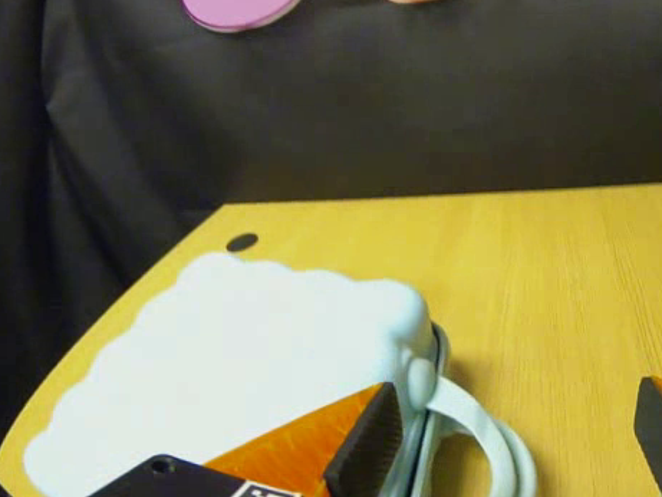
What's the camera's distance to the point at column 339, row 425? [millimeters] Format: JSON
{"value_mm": 127}
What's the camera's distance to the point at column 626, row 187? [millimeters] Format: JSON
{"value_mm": 541}
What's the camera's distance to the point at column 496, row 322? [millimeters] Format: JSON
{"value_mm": 401}
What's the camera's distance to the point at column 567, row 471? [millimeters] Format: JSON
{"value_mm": 245}
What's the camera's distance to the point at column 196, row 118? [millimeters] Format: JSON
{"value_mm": 778}
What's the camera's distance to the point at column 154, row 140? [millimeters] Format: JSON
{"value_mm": 845}
